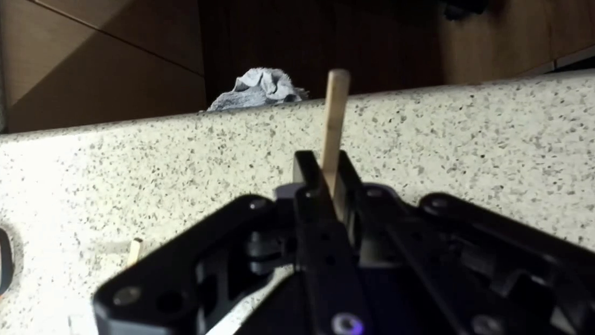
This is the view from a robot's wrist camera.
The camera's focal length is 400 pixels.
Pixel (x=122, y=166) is 0 mm above the countertop.
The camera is 335 mm above the countertop.
